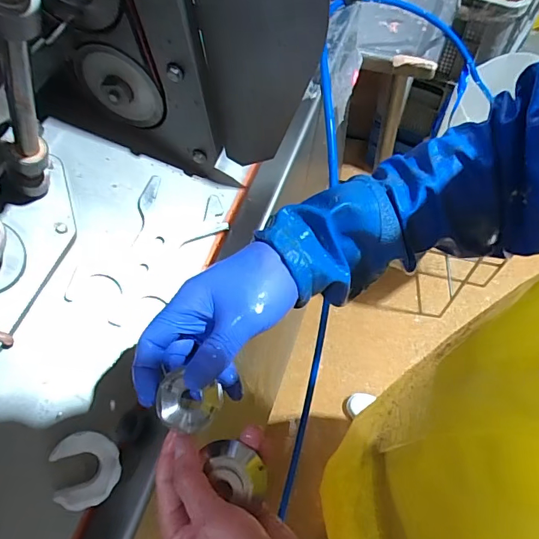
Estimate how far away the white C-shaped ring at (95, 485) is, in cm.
39.9
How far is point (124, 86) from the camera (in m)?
0.48
